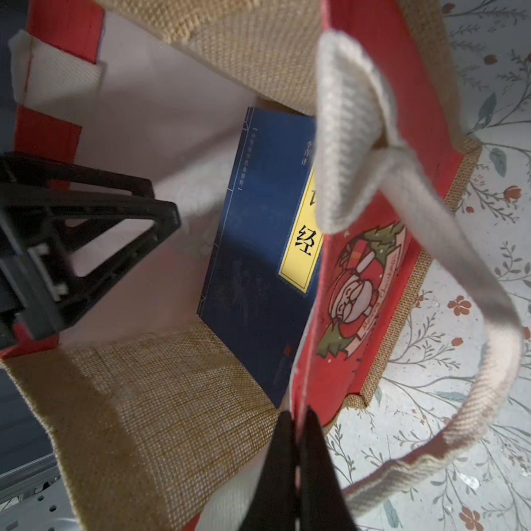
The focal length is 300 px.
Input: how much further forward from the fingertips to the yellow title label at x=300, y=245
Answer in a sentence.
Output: The fingertips would draw even with the yellow title label at x=300, y=245 after a forward move of 11.9cm.
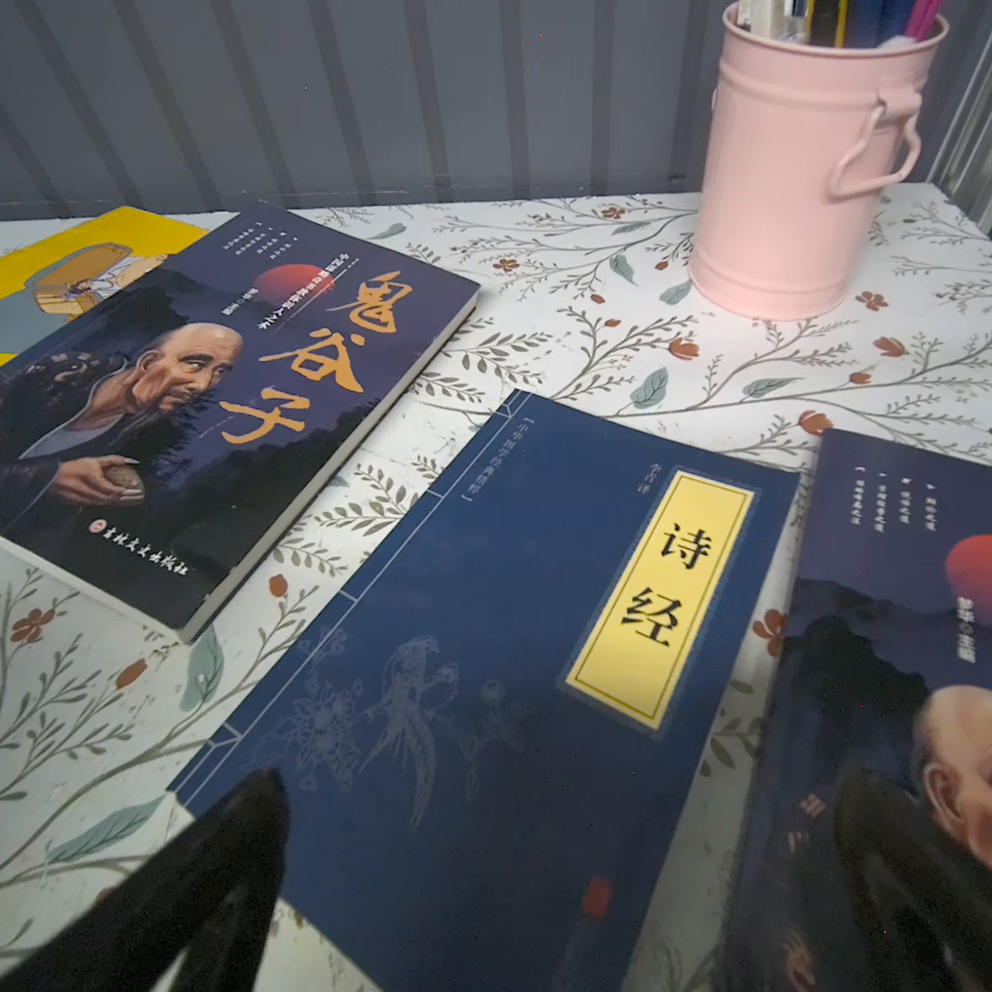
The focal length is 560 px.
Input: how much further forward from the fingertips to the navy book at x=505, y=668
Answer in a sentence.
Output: The fingertips would draw even with the navy book at x=505, y=668 after a forward move of 7.3cm.
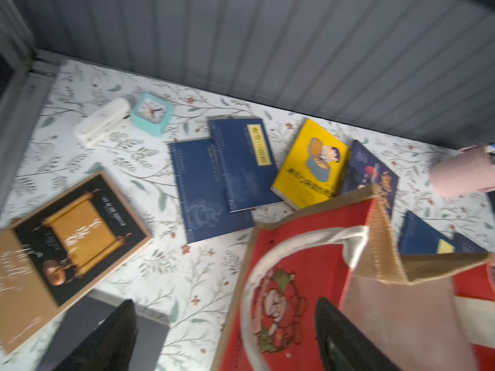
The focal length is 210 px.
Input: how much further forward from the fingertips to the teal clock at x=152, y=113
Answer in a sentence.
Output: The fingertips would draw even with the teal clock at x=152, y=113 after a forward move of 35.5cm.
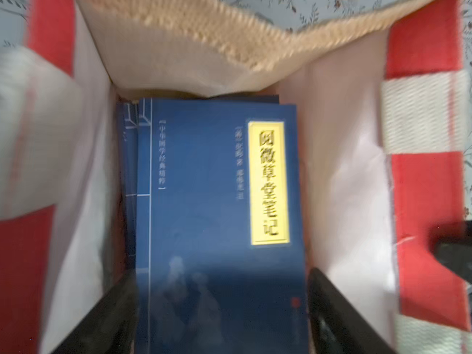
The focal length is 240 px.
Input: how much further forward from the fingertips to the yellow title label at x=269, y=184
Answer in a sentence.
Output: The fingertips would draw even with the yellow title label at x=269, y=184 after a forward move of 8.5cm.
